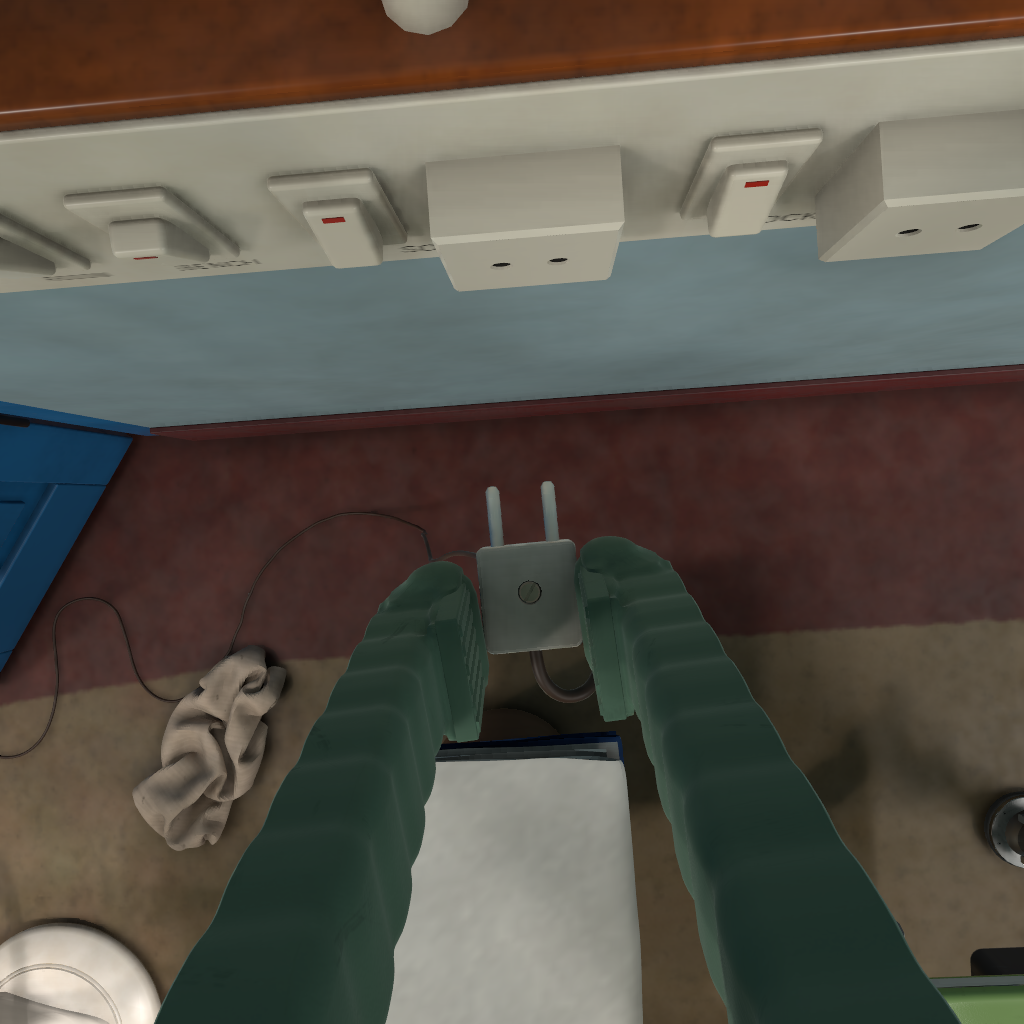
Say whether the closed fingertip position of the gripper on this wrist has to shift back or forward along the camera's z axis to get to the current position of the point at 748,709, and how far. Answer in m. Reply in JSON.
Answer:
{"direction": "back", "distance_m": 0.099}

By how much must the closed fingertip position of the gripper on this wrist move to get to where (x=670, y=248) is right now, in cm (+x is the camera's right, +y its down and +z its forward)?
(7.4, -16.5, 17.4)

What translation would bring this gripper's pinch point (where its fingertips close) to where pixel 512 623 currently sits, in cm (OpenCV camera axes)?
(-0.5, 0.0, 0.2)

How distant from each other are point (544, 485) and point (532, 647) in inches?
1.87

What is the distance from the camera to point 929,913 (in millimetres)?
1075

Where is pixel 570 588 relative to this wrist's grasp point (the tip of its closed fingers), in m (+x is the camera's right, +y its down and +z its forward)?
(0.012, -0.010, 0.002)

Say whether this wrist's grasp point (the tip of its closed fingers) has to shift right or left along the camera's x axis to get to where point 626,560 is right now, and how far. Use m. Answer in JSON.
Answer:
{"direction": "right", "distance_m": 0.025}

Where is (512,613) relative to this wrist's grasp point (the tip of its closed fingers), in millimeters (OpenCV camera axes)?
(-5, -3, 2)

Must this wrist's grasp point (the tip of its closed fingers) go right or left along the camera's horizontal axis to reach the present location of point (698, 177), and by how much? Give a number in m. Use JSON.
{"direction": "right", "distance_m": 0.046}

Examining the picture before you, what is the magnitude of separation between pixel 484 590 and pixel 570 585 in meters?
0.025

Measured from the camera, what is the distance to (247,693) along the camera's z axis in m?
1.070

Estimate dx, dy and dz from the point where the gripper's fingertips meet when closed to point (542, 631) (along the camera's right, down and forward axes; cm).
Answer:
(0.3, 0.3, 0.2)

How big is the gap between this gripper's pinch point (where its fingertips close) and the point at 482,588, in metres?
0.017

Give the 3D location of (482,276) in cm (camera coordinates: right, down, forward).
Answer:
(-0.9, -7.1, 24.1)

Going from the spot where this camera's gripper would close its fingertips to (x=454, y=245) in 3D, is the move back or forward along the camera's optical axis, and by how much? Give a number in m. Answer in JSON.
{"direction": "back", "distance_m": 0.020}

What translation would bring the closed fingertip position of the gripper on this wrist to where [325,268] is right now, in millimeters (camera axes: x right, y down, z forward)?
(-98, -153, 169)

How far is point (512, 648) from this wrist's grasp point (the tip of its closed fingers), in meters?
0.009

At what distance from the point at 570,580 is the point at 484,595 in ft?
0.083

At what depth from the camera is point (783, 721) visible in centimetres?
108.0

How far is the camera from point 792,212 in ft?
0.870
